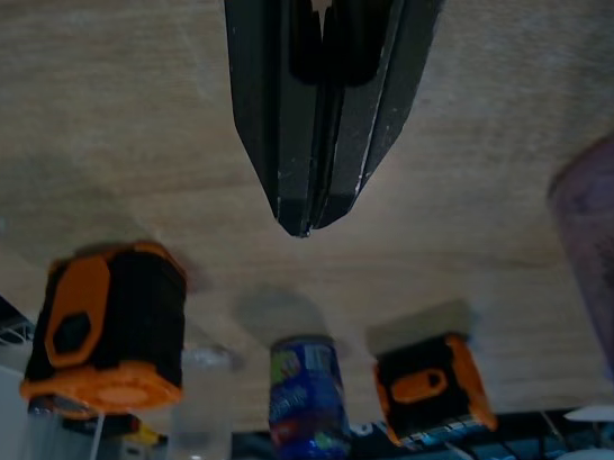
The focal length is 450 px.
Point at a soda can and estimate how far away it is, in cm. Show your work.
Pixel: (307, 413)
Endpoints: (269, 412), (343, 401)
Size in pixels = sqrt((343 - 269)**2 + (412 - 401)**2) = 75 px
True size ~ 6.0 cm
Distance = focal length * true size / size in pixels = 450 * 6.0 / 75 = 36.0 cm
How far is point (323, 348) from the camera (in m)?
0.379
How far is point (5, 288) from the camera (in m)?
0.293
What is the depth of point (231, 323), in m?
0.357
